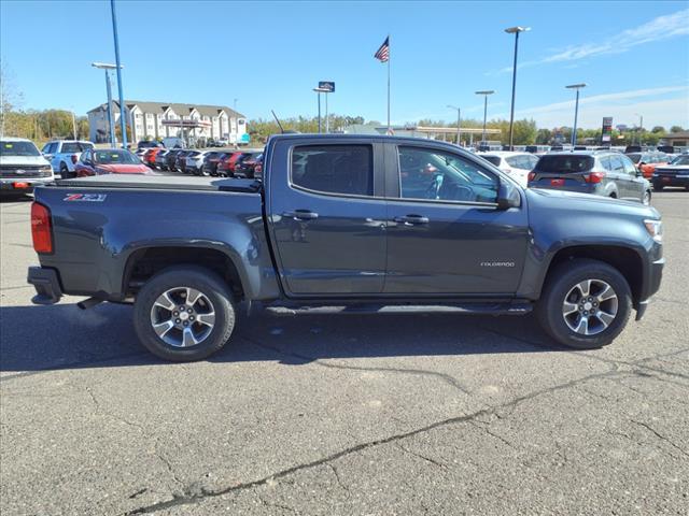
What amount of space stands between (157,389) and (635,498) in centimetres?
315

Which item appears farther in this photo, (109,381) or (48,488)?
(109,381)

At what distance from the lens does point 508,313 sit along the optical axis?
4.68 metres

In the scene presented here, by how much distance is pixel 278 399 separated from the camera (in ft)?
12.4

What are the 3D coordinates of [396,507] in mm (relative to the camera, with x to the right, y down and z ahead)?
(256, 1228, 2592)

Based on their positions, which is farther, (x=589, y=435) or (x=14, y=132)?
(x=14, y=132)

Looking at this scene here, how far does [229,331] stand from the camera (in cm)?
448

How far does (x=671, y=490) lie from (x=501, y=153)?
14802mm

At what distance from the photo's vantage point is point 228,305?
443 centimetres

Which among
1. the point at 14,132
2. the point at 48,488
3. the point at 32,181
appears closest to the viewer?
the point at 48,488

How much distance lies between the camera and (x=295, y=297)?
456 cm

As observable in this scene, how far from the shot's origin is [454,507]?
2.60 m

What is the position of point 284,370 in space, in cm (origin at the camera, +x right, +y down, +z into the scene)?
(-48, 91, 427)

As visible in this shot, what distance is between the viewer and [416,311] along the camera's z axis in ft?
14.9

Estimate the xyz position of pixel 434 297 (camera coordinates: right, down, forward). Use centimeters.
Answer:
(79, 35, 465)

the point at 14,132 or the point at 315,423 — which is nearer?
the point at 315,423

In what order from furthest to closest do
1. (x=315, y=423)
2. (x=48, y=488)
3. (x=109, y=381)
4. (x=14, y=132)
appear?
(x=14, y=132), (x=109, y=381), (x=315, y=423), (x=48, y=488)

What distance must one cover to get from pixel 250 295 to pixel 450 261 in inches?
67.9

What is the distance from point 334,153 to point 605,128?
6153 cm

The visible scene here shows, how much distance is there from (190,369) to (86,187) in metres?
1.73

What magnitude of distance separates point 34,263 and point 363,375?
6.41 metres

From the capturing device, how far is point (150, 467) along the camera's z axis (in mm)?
2967

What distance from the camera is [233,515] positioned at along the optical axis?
2551mm
